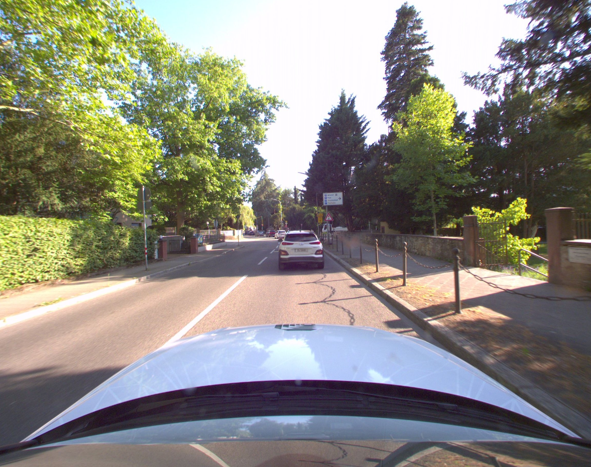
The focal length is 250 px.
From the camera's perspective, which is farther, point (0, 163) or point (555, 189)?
point (555, 189)

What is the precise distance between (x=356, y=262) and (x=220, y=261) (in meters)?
7.47

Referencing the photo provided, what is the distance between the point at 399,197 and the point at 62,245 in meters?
19.9

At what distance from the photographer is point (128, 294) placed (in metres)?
6.71

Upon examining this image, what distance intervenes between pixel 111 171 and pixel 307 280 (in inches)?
388

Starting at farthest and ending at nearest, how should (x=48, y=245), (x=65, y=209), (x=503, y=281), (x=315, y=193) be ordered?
(x=315, y=193)
(x=65, y=209)
(x=48, y=245)
(x=503, y=281)

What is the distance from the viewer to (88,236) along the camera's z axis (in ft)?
29.2

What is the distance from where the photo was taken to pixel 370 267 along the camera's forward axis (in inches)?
350

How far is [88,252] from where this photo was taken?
8.82m

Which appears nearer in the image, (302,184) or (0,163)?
(0,163)

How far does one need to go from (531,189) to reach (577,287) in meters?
18.8

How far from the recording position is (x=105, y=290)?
282 inches

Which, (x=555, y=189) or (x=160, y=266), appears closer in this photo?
(x=160, y=266)

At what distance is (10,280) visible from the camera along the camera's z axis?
6.45 metres

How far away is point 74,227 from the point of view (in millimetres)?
8475

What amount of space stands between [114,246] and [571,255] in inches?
549

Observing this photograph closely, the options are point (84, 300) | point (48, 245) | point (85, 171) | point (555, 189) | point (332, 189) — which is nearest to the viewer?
point (84, 300)

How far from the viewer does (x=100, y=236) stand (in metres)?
9.45

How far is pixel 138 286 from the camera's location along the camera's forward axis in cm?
767

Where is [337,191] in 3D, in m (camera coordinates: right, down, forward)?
(4.93, -4.93, 29.55)

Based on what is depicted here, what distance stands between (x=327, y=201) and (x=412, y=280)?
1773 cm

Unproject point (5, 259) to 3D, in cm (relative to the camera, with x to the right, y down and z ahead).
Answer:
(-745, 66, 627)

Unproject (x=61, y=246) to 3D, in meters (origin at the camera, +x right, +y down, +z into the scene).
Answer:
(-7.40, 0.40, 7.75)
